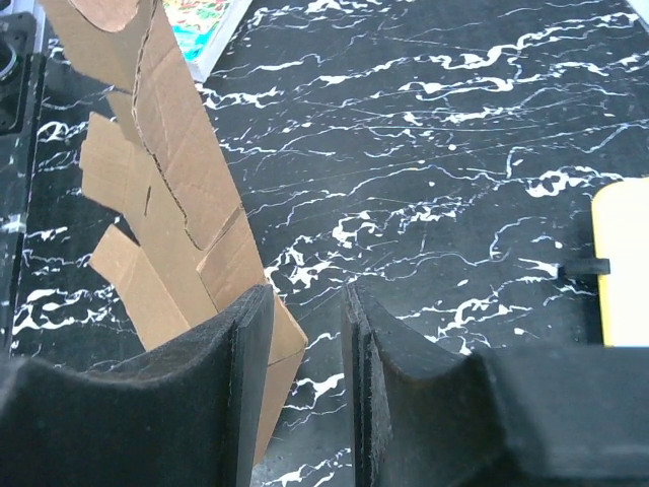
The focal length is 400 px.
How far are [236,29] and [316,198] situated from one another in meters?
0.26

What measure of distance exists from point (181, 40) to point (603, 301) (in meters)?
0.49

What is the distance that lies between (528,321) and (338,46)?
1.190ft

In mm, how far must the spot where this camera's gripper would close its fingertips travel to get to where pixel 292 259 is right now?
222

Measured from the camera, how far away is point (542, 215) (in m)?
0.37

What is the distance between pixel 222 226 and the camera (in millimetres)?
176

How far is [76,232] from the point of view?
0.40m

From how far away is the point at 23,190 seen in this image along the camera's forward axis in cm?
42.8

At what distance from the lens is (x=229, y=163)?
0.42 meters

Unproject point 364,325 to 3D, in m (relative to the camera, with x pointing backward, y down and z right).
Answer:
(-0.101, 0.020, 0.010)

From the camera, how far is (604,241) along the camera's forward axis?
322 mm

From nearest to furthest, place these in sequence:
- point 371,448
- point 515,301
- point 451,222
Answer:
1. point 371,448
2. point 515,301
3. point 451,222

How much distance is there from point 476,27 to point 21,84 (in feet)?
1.79

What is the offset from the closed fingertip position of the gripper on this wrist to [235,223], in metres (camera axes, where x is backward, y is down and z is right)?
(-0.034, -0.028, -0.033)

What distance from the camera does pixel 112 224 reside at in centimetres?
39.7

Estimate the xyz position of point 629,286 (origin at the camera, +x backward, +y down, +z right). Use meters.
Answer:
(-0.300, 0.030, 0.231)

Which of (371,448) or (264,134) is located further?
(264,134)

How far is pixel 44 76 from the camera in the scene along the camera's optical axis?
48.9 centimetres

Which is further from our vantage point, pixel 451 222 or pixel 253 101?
pixel 253 101

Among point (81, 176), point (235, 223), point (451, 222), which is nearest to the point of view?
point (235, 223)

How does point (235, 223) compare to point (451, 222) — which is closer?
point (235, 223)

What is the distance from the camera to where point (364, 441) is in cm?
10.1

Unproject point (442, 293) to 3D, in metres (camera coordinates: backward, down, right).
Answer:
(-0.348, 0.040, 0.102)

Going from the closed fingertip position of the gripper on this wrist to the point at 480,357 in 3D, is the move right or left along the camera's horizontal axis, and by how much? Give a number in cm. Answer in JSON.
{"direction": "right", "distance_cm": 2.4}

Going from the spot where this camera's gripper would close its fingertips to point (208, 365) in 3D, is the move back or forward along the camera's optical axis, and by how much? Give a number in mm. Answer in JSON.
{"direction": "back", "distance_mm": 73}

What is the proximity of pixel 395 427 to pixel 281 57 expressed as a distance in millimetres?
480
